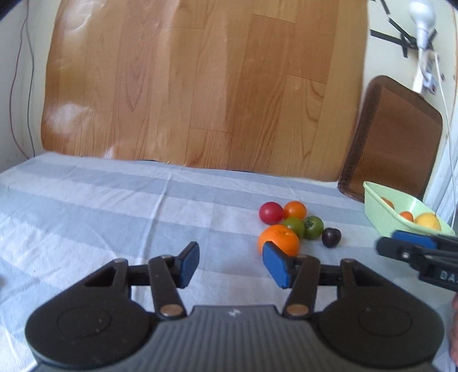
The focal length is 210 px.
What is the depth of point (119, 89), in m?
0.36
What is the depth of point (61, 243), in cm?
15.8
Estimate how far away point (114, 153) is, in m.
0.40
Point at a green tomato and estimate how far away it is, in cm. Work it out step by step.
Pixel: (314, 225)
Endpoints: (313, 215), (314, 239)
Size in the image = sqrt((314 - 313)^2 + (239 - 215)^2) = 24 px
Real size: about 2.8 cm
Distance = focal length * real size / size in the image = 210 * 2.8 / 24 = 24.5 cm
